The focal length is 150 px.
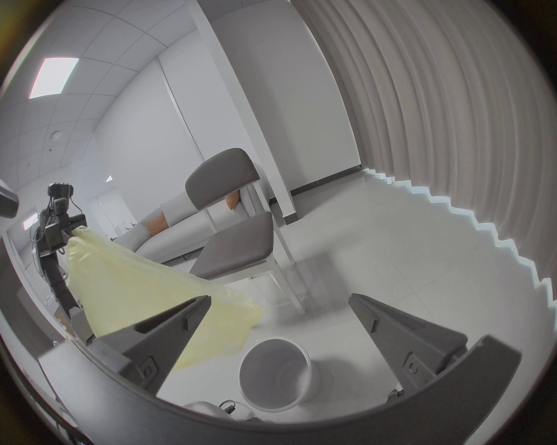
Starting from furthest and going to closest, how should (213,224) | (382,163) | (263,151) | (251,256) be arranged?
1. (382,163)
2. (263,151)
3. (213,224)
4. (251,256)

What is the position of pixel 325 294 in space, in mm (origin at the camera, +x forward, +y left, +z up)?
(710, -241, -365)

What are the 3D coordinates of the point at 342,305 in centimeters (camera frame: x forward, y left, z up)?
(61.8, -30.0, -38.6)

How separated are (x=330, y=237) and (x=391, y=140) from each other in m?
1.092

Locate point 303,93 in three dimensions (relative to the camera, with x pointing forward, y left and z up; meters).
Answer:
(1.504, -0.313, 1.610)

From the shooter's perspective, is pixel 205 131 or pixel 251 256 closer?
pixel 251 256

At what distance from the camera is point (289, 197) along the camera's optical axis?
1.414 m

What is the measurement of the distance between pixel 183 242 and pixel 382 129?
2.410m

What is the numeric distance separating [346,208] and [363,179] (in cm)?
70.9

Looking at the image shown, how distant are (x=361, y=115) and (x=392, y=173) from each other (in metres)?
0.744

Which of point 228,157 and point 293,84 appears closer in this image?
point 228,157

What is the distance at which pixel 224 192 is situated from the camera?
28.75 inches

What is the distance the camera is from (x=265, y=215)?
73.4cm

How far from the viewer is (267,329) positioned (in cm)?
66.1

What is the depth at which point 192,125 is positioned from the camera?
1.654 m

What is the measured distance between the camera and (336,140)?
69.37 inches

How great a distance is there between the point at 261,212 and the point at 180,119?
182.0 centimetres

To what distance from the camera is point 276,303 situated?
780 mm

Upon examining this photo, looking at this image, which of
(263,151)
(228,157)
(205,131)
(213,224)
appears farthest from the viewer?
(205,131)

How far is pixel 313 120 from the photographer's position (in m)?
1.654

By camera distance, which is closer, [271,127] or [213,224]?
[213,224]

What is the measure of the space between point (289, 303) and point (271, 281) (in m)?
0.223
